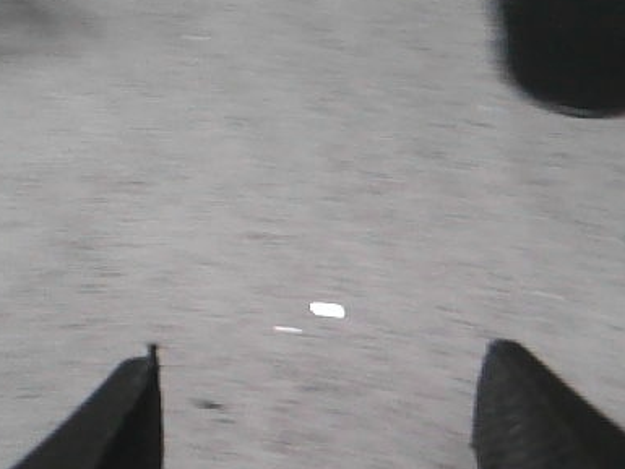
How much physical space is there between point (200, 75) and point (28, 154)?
0.094 meters

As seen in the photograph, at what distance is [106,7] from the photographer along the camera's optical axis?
43.3 cm

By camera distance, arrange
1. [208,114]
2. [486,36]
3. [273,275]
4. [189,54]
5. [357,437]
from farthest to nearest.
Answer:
1. [189,54]
2. [208,114]
3. [486,36]
4. [273,275]
5. [357,437]

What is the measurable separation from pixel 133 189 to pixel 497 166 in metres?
0.163

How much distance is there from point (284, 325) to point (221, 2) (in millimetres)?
189

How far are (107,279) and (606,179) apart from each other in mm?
207

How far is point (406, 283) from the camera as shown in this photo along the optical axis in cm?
30.1

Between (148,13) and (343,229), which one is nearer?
(343,229)

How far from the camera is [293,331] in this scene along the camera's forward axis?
0.305 meters

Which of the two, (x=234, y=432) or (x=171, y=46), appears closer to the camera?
(x=234, y=432)

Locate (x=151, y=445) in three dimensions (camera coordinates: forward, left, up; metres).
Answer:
(0.105, 0.021, -0.027)

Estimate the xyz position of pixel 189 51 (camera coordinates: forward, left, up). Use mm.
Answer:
(398, 62, 93)

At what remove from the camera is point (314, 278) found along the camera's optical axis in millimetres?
314

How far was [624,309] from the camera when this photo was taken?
10.70 inches

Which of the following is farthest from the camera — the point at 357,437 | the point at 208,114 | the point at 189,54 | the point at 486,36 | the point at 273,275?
the point at 189,54

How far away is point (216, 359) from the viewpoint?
31.0 centimetres

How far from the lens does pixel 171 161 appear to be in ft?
1.200

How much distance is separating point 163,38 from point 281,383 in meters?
0.203

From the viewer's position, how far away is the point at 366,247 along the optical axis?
12.36 inches

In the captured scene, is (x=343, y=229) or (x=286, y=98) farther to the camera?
(x=286, y=98)

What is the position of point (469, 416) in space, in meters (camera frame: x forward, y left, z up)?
(0.271, -0.053, -0.061)

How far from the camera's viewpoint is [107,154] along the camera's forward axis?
380mm

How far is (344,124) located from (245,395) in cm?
12.4
